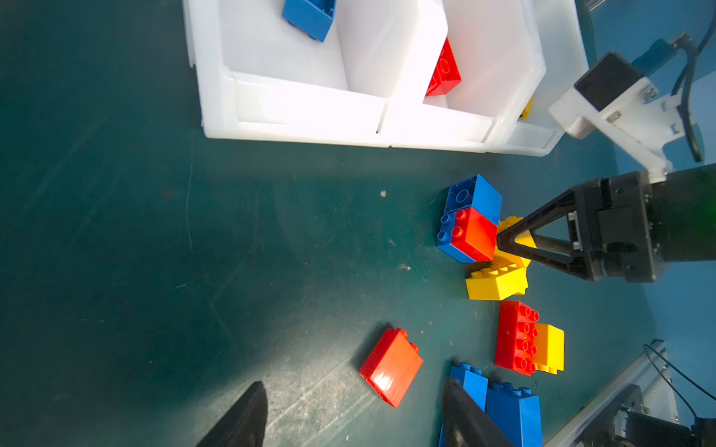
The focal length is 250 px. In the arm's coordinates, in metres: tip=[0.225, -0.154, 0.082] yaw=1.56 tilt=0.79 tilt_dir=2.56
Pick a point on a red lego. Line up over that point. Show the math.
Red lego: pixel (389, 370)
Where the gripper would land: (294, 341)
Gap right in the picture ≈ 0.064 m
Gap up in the picture ≈ -0.022 m
Picture right, in the arm's axes = (cos(yaw), sin(yaw)) = (cos(1.56), sin(1.56)) = (0.011, 1.000)
Picture up, in the arm's axes = (-sin(yaw), cos(yaw)) = (-1.000, 0.011)
Move = gap right × picture right + gap up × picture up = 0.064 × (0.011, 1.000) + (-0.022) × (-1.000, 0.011) = (0.023, 0.064) m
Target = tip + move = (0.225, -0.154) + (0.023, 0.064) = (0.248, -0.090) m
Distance to move = √(0.023² + 0.064²) = 0.068 m
Lined up before moving (within 0.02 m)? 0.068 ≥ 0.02, so no
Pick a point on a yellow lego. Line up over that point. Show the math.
Yellow lego: pixel (548, 359)
Where the gripper would land: (294, 341)
Gap right in the picture ≈ 0.247 m
Gap up in the picture ≈ -0.036 m
Picture right, in the arm's axes = (cos(yaw), sin(yaw)) = (cos(1.56), sin(1.56)) = (0.011, 1.000)
Picture up, in the arm's axes = (-sin(yaw), cos(yaw)) = (-1.000, 0.011)
Move = gap right × picture right + gap up × picture up = 0.247 × (0.011, 1.000) + (-0.036) × (-1.000, 0.011) = (0.039, 0.247) m
Target = tip + move = (0.225, -0.154) + (0.039, 0.247) = (0.264, 0.093) m
Distance to move = √(0.039² + 0.247²) = 0.250 m
Lined up before moving (within 0.02 m)? 0.250 ≥ 0.02, so no
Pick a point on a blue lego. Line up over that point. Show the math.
Blue lego: pixel (309, 14)
Where the gripper would land: (294, 341)
Gap right in the picture ≈ -0.002 m
Gap up in the picture ≈ 0.208 m
Picture right, in the arm's axes = (cos(yaw), sin(yaw)) = (cos(1.56), sin(1.56)) = (0.011, 1.000)
Picture up, in the arm's axes = (-sin(yaw), cos(yaw)) = (-1.000, 0.011)
Move = gap right × picture right + gap up × picture up = -0.002 × (0.011, 1.000) + 0.208 × (-1.000, 0.011) = (-0.208, 0.000) m
Target = tip + move = (0.225, -0.154) + (-0.208, 0.000) = (0.017, -0.154) m
Distance to move = √((-0.208)² + 0.000²) = 0.208 m
Lined up before moving (within 0.02 m)? 0.208 ≥ 0.02, so no
